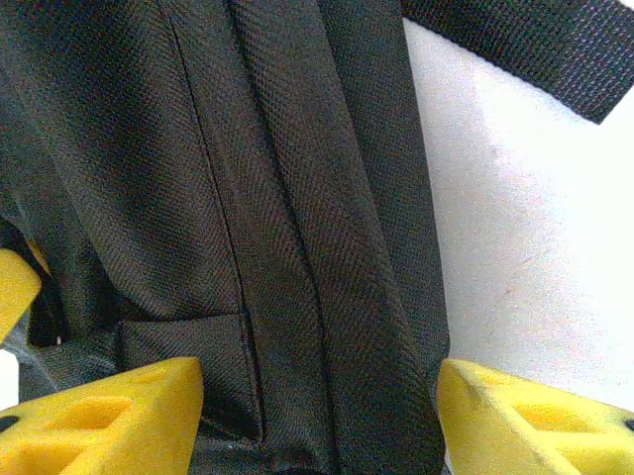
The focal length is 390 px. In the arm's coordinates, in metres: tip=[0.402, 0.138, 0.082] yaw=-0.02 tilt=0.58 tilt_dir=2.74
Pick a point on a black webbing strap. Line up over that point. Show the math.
Black webbing strap: at (535, 45)
Going straight down, the gripper lands at: (327, 370)
Error right in the picture ≈ 0.032 m
Error up in the picture ≈ 0.082 m
Picture right, in the arm's axes = (cos(yaw), sin(yaw)) = (cos(-0.02), sin(-0.02)) = (1.000, -0.020)
Picture up, in the arm's axes = (-sin(yaw), cos(yaw)) = (0.020, 1.000)
Move = error right × picture right + error up × picture up = 0.032 × (1.000, -0.020) + 0.082 × (0.020, 1.000) = (0.034, 0.081) m
Target = tip + move = (0.402, 0.138) + (0.034, 0.081) = (0.436, 0.219) m
Distance to move = √(0.034² + 0.081²) = 0.088 m
Already lined up (within 0.02 m)? 0.088 ≥ 0.02, so no
